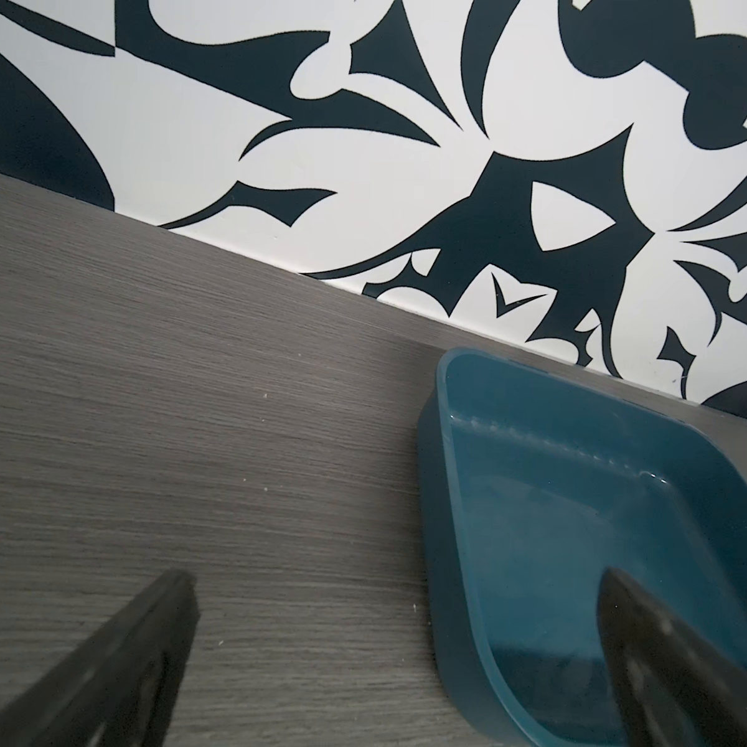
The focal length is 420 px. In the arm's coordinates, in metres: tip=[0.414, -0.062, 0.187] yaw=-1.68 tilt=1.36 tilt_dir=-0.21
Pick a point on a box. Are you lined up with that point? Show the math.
Box: at (444, 516)
Spot straight below the gripper: (236, 744)
Error right in the image ≈ 0.085 m
Error up in the image ≈ 0.095 m
Image right, in the arm's axes = (cos(yaw), sin(yaw)) = (cos(-1.68), sin(-1.68)) = (-0.109, -0.994)
Image up, in the arm's axes = (-sin(yaw), cos(yaw)) = (0.994, -0.109)
Move = error right · image right + error up · image up = 0.085 · (-0.109, -0.994) + 0.095 · (0.994, -0.109) = (0.085, -0.095) m
Target = tip + move = (0.414, -0.062) + (0.085, -0.095) = (0.499, -0.157) m
Distance to move = √(0.085² + (-0.095)²) = 0.127 m
Lined up (within 0.02 m)? 0.127 ≥ 0.02, so no
